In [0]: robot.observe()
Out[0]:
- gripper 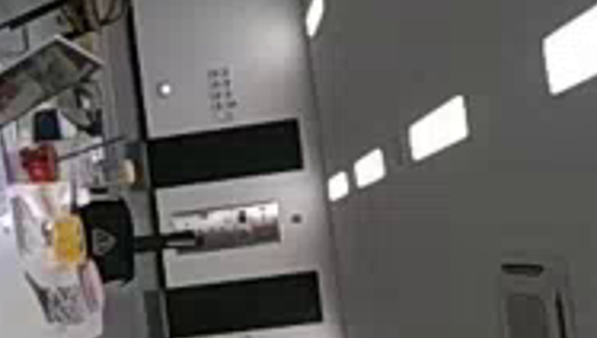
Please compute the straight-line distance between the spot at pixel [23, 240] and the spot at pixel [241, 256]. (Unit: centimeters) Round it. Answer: 557 cm
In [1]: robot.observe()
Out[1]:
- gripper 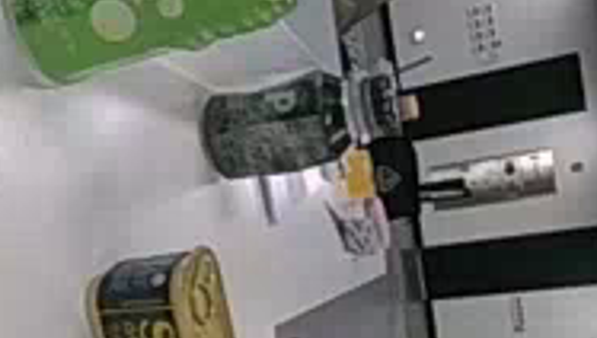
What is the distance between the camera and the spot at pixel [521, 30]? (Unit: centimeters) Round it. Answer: 670 cm
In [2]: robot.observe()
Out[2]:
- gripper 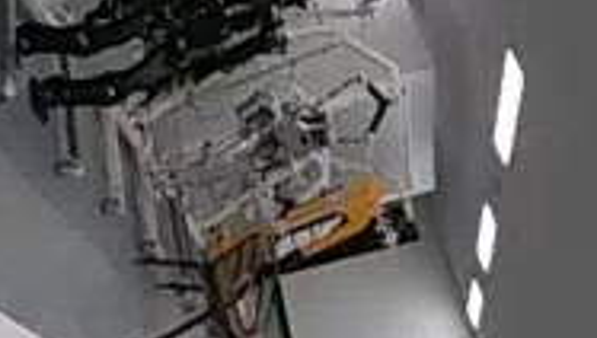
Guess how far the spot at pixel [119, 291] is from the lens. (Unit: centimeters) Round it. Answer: 357 cm
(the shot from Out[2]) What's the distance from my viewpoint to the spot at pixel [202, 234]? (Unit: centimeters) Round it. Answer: 536 cm
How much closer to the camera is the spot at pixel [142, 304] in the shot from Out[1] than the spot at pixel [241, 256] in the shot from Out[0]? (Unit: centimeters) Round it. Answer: 646 cm
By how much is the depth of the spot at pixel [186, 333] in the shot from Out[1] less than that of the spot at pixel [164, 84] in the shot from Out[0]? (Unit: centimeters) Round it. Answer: 646 cm
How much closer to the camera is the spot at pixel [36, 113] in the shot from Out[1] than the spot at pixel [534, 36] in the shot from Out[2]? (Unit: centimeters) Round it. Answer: 426 cm
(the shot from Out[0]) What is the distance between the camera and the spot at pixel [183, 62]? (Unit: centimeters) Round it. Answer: 680 cm
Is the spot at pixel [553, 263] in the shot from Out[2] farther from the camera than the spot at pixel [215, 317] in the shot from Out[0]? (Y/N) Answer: N
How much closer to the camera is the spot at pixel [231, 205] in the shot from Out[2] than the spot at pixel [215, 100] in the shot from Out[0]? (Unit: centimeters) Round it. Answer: 176 cm
